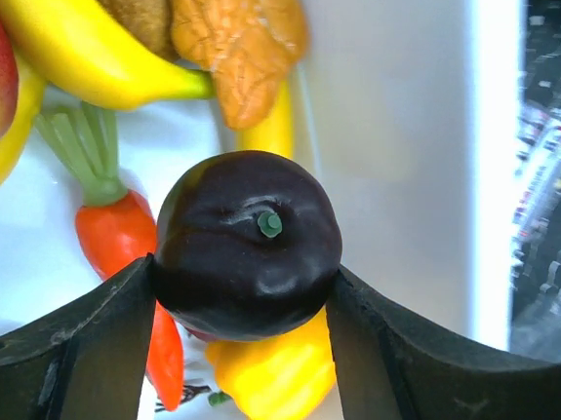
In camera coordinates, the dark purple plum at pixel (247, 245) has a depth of 5 inches.
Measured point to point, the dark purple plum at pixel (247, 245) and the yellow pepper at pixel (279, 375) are 6 inches apart.
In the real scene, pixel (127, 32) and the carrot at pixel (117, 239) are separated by 4 inches, point to point.
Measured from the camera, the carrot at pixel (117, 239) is 8 inches away.
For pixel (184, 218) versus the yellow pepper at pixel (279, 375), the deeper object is the yellow pepper at pixel (279, 375).
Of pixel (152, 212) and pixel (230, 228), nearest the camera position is pixel (230, 228).
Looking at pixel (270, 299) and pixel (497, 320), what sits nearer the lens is pixel (270, 299).
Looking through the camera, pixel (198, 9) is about 7 inches away.
